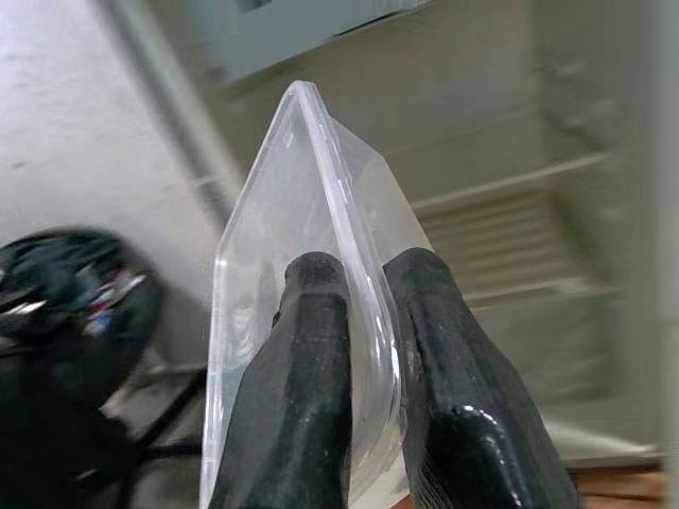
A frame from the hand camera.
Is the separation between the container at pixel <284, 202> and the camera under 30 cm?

yep

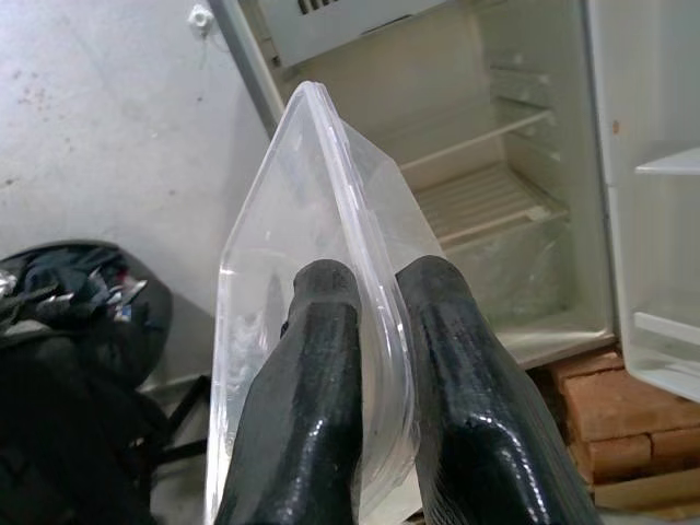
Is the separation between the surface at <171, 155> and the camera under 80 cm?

nope

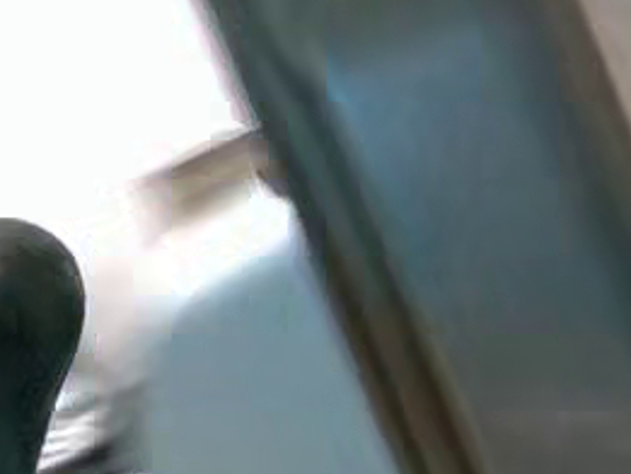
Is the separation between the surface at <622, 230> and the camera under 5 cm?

nope

